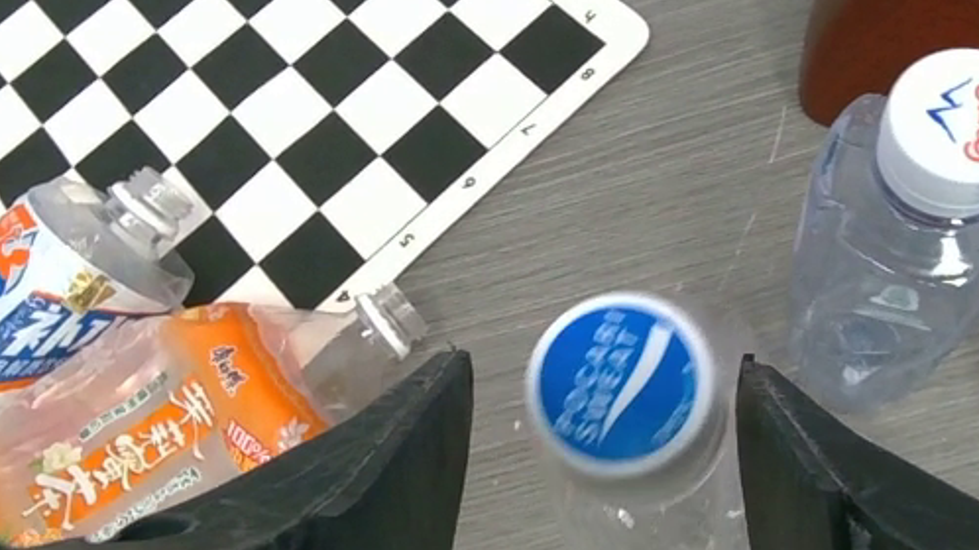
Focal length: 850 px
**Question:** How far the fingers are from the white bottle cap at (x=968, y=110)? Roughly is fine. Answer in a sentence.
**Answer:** The white bottle cap at (x=968, y=110) sits 9 centimetres from the gripper's fingertips.

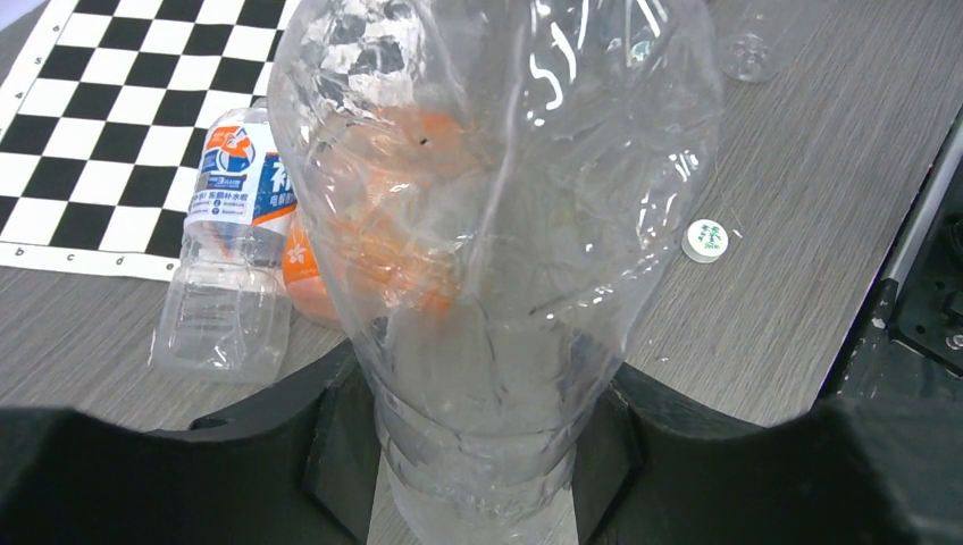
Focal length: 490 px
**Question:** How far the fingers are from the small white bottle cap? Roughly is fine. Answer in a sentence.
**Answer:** The small white bottle cap sits 26 centimetres from the gripper's fingertips.

